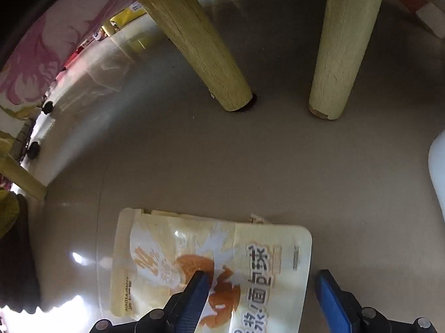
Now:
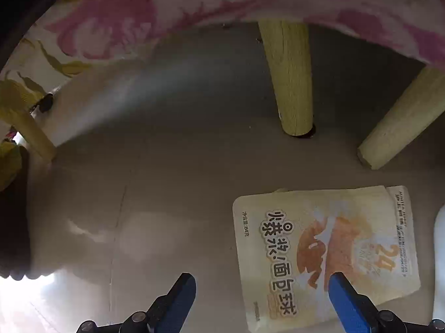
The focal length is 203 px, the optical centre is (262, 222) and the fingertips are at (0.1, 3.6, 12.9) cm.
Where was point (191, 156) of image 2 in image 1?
[144, 166]
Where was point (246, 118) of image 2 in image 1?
[188, 110]
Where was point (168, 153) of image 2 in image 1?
[127, 169]
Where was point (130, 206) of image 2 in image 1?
[105, 229]
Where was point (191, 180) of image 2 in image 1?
[148, 190]
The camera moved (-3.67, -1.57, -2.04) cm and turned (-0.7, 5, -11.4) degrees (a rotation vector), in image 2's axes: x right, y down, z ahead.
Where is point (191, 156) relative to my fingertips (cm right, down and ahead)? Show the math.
Same point in image 1: (144, 166)
Lens distortion: too large to triangulate
Estimated depth ≈ 14.2 cm
Right of the camera ≈ -5.4 cm
Down from the camera ≈ -5.0 cm
From the fingertips = (right, down, depth) − fingertips = (-5.4, -5.0, 14.2) − (0.1, 3.6, 12.9) = (-5.5, -8.6, 1.3) cm
Between the fingers? no
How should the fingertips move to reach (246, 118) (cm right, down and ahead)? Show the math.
Same point in image 1: (188, 110)
Lens distortion: too large to triangulate
Estimated depth ≈ 14.7 cm
Right of the camera ≈ -1.3 cm
Down from the camera ≈ -8.3 cm
From the fingertips = (right, down, depth) − fingertips = (-1.3, -8.3, 14.7) − (0.1, 3.6, 12.9) = (-1.4, -11.9, 1.8) cm
Between the fingers? no
